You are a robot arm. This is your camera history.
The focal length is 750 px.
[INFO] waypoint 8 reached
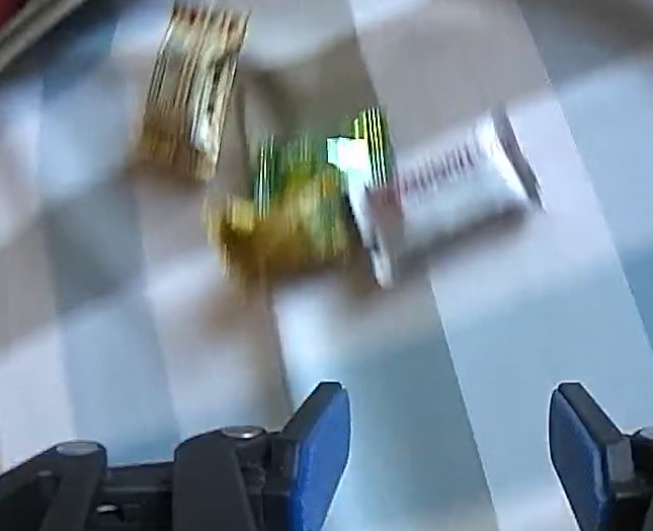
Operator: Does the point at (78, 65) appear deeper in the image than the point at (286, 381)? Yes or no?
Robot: Yes.
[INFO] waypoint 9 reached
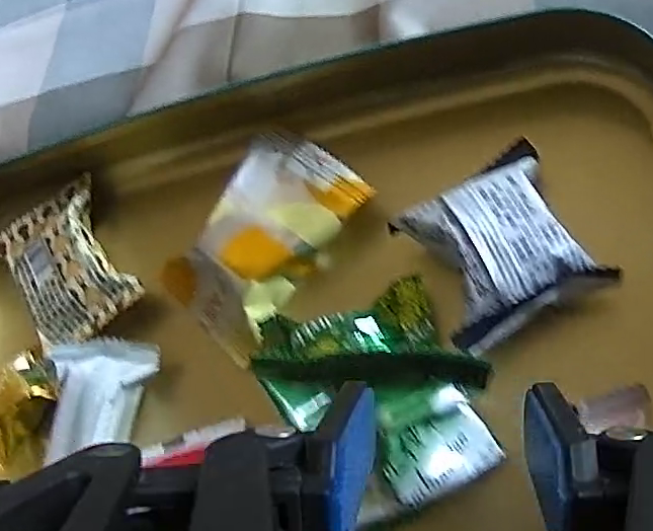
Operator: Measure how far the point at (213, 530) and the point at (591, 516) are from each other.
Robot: About 49 mm.
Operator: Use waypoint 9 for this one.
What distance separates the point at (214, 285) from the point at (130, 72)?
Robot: About 139 mm.
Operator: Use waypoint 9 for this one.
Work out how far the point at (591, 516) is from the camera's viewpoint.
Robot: About 91 mm.
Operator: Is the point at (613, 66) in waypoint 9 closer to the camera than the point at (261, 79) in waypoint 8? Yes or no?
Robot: Yes.
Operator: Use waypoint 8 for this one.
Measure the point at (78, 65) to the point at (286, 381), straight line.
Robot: About 220 mm.
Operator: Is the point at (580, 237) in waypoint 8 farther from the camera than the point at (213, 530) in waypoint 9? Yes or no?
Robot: Yes.
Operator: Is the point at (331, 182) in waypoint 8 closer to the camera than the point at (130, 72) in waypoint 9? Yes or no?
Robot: Yes.
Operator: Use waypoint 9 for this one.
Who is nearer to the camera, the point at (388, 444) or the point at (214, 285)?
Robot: The point at (388, 444).
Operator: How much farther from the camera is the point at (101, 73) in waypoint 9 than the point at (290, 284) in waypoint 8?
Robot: 66 mm.
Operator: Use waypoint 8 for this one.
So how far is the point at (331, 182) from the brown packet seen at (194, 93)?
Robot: About 79 mm.
